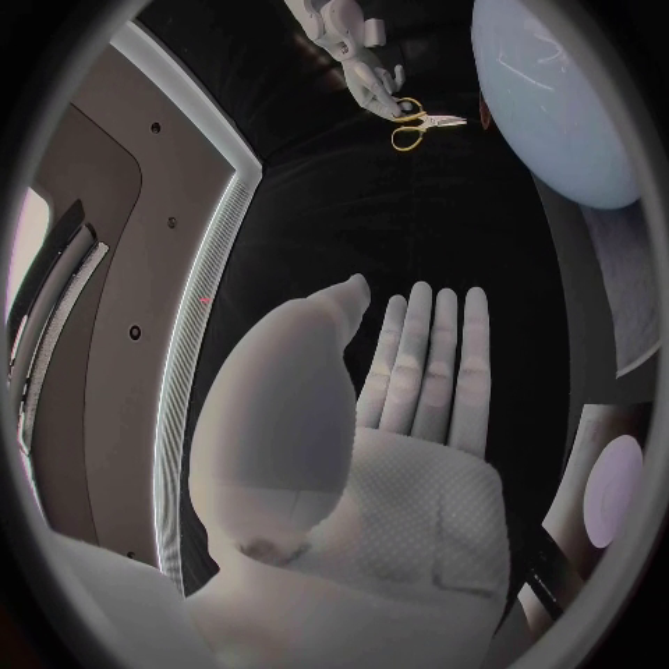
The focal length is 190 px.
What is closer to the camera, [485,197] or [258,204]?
[485,197]

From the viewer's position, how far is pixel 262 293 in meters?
0.931

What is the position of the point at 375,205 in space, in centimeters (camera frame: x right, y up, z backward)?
(17.1, 44.8, -73.9)

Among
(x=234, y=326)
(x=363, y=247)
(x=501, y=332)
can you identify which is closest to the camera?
(x=501, y=332)

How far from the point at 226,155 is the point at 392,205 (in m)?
1.224

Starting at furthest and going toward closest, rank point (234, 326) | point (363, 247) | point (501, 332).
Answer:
point (234, 326), point (363, 247), point (501, 332)

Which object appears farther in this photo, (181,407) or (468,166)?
(181,407)

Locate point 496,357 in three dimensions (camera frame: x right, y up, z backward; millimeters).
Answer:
(455, -52, -420)

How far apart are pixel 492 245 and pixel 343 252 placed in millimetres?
567

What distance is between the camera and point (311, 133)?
40.67 inches

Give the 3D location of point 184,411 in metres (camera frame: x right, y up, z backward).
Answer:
(-1.062, -0.434, -1.039)

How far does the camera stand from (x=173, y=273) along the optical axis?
2.971 ft

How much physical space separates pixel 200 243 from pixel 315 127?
1001mm

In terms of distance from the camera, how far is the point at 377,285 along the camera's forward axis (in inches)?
25.59

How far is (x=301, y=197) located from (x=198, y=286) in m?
0.822

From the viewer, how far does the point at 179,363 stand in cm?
100.1

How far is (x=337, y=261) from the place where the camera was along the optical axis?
0.756 meters

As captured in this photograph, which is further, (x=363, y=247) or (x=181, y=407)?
(x=181, y=407)

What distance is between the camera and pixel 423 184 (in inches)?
25.85

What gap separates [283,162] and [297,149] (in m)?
0.153

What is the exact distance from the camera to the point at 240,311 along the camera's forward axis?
3.253 ft

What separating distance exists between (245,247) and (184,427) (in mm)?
1100

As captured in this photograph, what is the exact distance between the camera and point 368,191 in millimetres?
776
